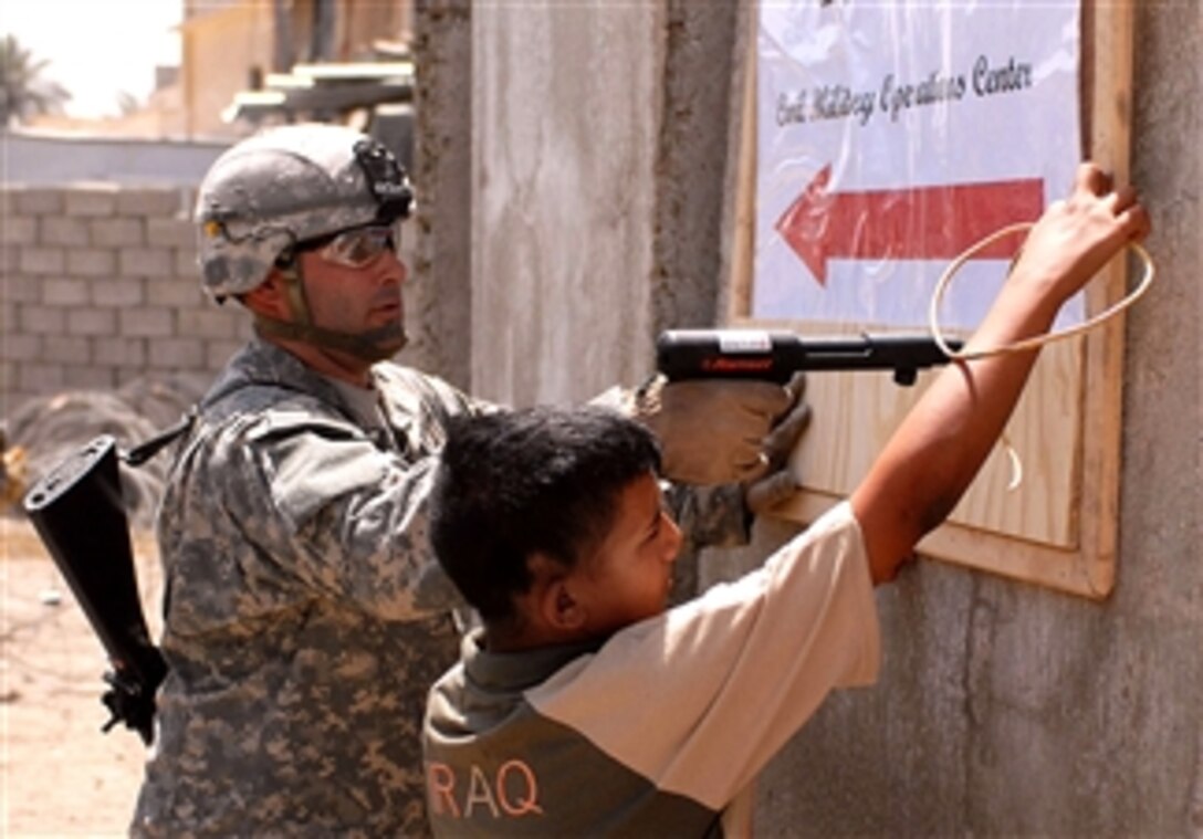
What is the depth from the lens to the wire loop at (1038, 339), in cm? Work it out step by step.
Opposite edges: (927, 316), (1148, 251)
Real size parallel to the image plane: about 27.6 cm
Apparent size = sqrt((1148 - 927)^2 + (316 - 251)^2) = 230 px
Focal length: about 2200 px
Depth = focal length * real size / apparent size = 2200 * 27.6 / 230 = 264.0 cm
